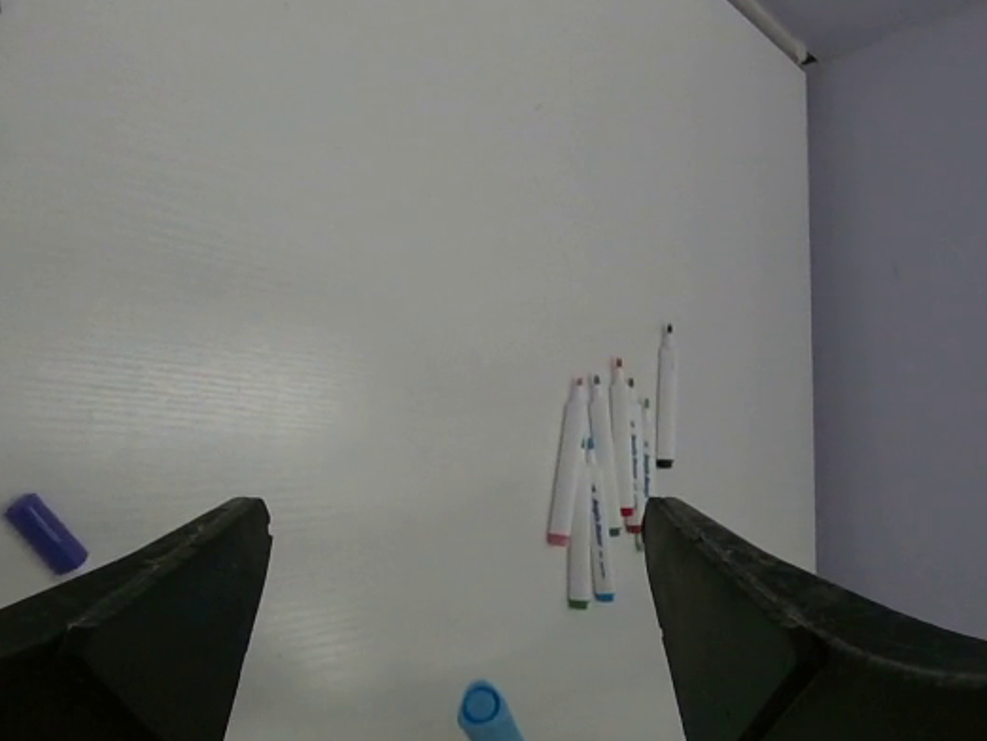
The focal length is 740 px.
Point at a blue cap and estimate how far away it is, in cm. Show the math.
Position in the image: (484, 715)
Edges: (470, 738), (512, 717)
Size in pixels = √((512 − 470)² + (738 − 717)²) = 47 px
True size ≈ 1.1 cm
Distance = focal length × true size ÷ size in pixels = 740 × 1.1 ÷ 47 = 17.3 cm
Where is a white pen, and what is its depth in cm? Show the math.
Position in the image: (568, 465)
Edges: (558, 546), (581, 379)
Size in pixels = √((581 − 558)² + (546 − 379)²) = 169 px
True size ≈ 11.2 cm
Distance = focal length × true size ÷ size in pixels = 740 × 11.2 ÷ 169 = 49.0 cm
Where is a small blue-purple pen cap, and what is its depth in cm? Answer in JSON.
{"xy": [31, 516], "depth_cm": 25.9}
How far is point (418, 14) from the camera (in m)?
0.405
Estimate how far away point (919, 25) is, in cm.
76.4
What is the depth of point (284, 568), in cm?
33.6
